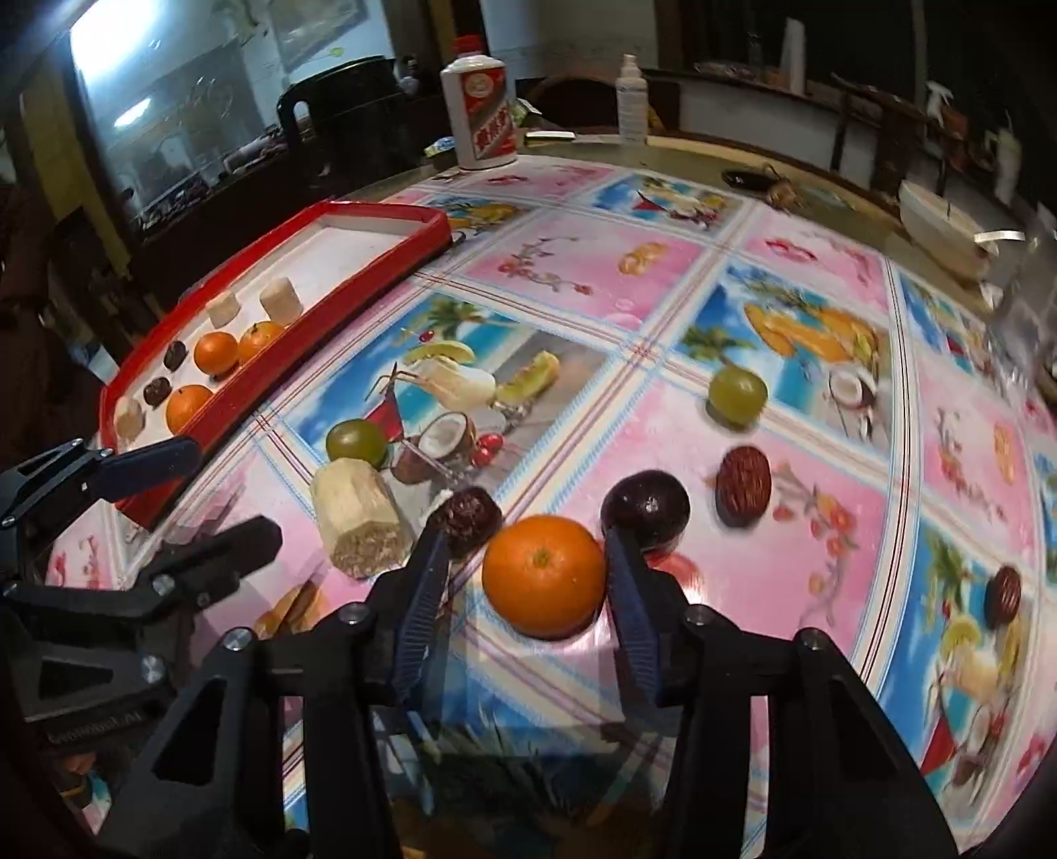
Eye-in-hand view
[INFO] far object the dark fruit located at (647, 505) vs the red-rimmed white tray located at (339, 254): the red-rimmed white tray
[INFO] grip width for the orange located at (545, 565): 1.4 inches
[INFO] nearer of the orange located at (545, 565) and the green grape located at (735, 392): the orange
